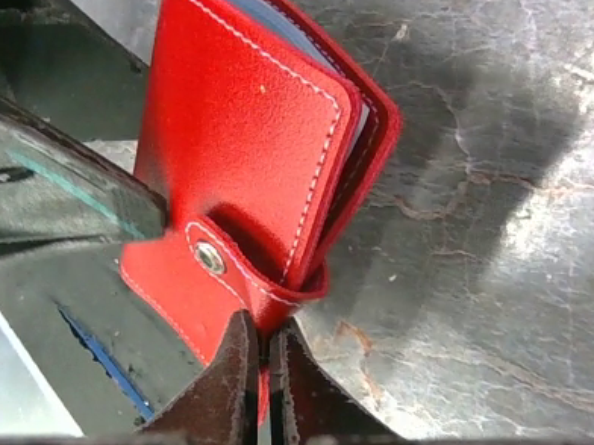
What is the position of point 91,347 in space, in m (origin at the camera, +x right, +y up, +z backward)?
(-0.103, -0.063, -0.292)

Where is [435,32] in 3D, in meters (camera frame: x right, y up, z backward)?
(0.035, 0.048, -0.155)

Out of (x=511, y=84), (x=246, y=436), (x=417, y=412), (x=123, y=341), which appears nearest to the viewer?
(x=246, y=436)

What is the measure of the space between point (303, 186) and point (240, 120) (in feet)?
0.07

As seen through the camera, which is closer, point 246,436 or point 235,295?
point 246,436

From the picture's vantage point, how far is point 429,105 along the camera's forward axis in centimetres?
15.8

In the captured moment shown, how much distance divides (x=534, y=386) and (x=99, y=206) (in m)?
0.12

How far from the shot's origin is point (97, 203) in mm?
151

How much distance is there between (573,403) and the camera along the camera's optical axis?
0.14m

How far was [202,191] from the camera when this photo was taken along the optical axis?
0.474 ft

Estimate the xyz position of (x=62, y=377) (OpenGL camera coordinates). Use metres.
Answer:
(-0.129, -0.086, -0.318)

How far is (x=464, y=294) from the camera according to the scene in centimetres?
15.6

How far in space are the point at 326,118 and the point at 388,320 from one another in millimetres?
83

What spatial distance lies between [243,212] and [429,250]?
0.06 m

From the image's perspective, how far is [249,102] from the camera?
0.404 ft

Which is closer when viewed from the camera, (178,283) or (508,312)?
(508,312)

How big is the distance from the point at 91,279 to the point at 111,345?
0.03 metres

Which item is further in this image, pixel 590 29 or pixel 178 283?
pixel 178 283

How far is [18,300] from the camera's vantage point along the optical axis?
13.70 inches

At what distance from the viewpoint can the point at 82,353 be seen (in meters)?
0.30

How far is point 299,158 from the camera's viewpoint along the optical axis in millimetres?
116

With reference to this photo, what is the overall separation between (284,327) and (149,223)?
0.05m

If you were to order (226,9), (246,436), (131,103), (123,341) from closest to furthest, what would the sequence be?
(246,436) < (226,9) < (131,103) < (123,341)
